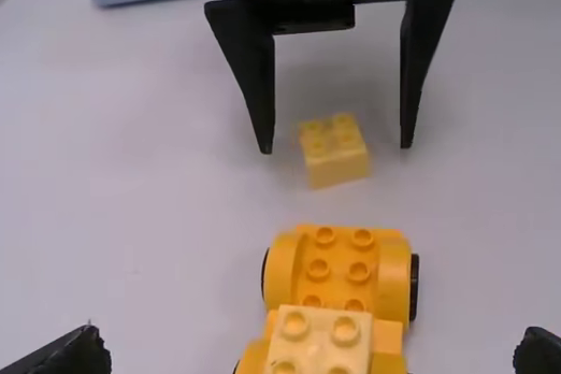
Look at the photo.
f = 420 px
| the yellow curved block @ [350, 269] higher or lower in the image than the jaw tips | Higher |
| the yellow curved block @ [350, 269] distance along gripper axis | 6.6 cm |
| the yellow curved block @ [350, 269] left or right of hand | Right |
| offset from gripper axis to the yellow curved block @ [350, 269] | Right 1.7 cm, down 2.5 cm |
